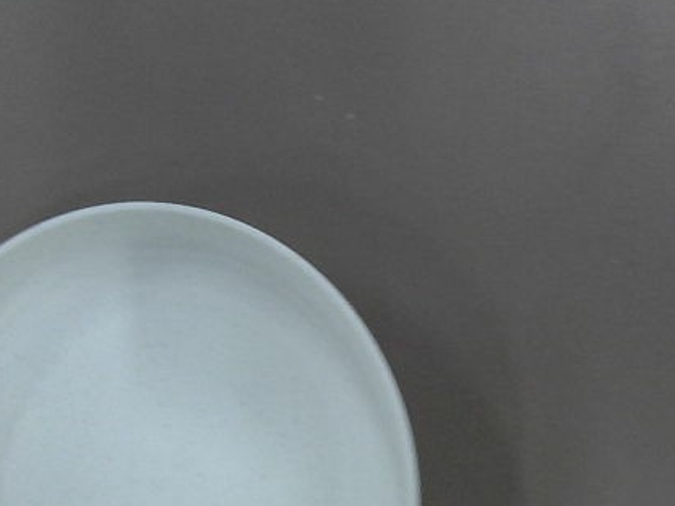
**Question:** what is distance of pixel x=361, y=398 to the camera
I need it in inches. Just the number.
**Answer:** 10.2

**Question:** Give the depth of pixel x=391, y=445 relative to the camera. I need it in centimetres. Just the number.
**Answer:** 25.2

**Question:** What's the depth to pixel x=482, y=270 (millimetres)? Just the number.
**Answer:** 267

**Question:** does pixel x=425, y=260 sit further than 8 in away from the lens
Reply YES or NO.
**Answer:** YES

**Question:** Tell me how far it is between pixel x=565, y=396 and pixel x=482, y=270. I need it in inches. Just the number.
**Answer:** 2.1

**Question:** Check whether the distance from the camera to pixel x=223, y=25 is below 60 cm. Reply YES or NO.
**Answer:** YES

